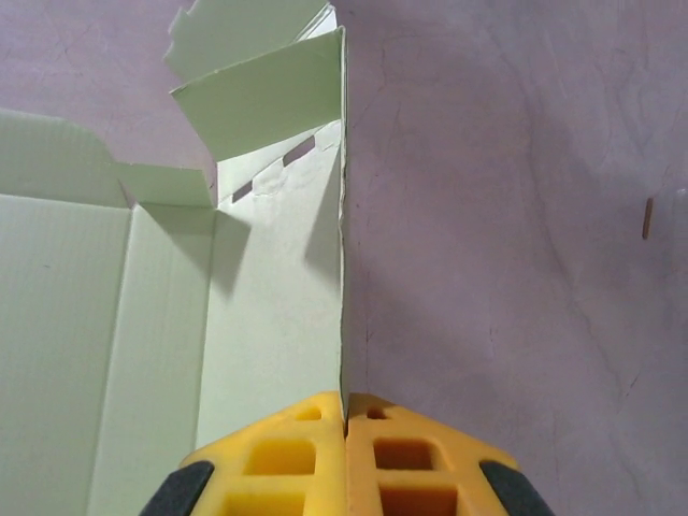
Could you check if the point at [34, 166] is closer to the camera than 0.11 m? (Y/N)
N
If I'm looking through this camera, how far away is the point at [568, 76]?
0.341 m
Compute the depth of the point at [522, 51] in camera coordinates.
0.331 m
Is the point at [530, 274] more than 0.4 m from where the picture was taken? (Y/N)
N
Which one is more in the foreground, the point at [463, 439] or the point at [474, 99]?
the point at [463, 439]
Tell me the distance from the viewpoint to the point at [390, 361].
0.227 m
